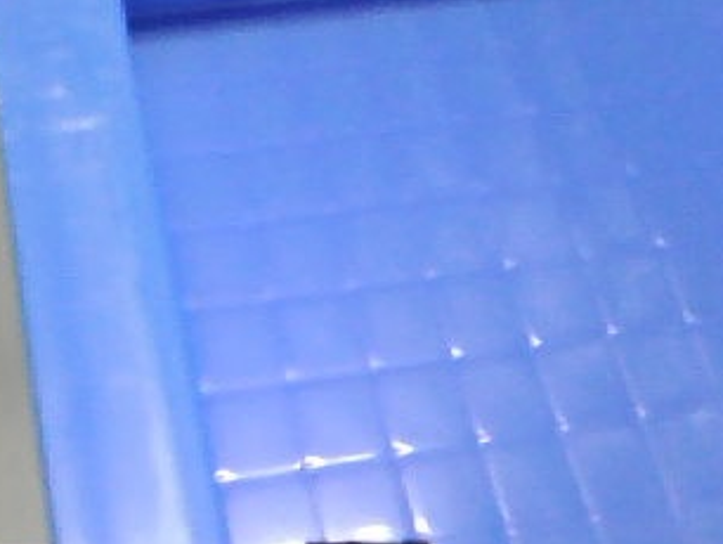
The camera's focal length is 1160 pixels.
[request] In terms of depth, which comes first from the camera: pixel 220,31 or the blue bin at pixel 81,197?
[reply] The blue bin at pixel 81,197.
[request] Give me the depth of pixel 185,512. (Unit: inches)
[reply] ~4.6 inches.
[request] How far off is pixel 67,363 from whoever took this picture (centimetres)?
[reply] ~11.9 centimetres.
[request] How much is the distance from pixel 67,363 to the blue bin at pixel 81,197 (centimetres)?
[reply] ~1.9 centimetres.
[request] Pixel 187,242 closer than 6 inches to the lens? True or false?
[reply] False.
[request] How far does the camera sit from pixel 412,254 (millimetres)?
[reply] ~303 millimetres.
